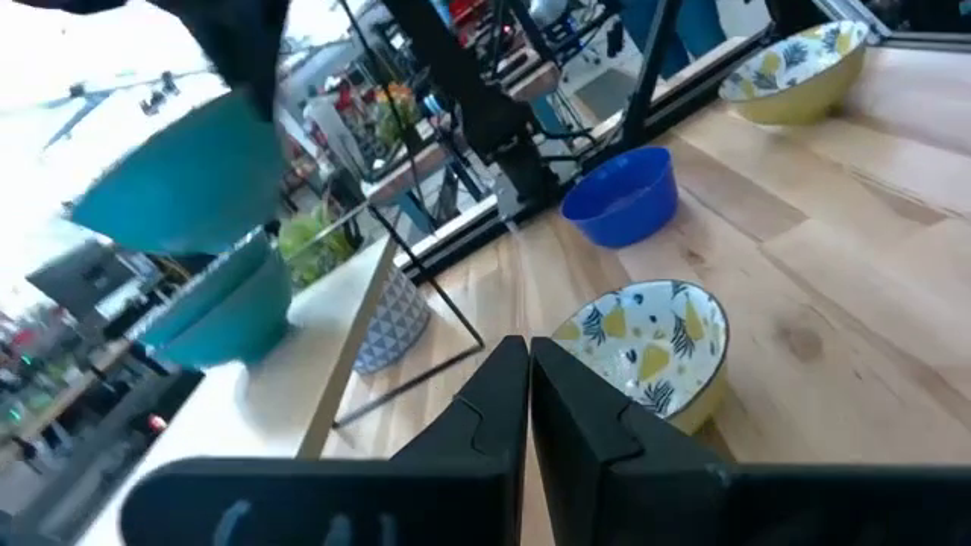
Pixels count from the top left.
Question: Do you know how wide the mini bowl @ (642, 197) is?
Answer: approx. 9.7 centimeters

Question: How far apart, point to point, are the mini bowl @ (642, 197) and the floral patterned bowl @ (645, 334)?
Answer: approx. 15.8 centimeters

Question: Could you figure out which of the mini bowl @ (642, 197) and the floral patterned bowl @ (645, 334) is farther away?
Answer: the mini bowl

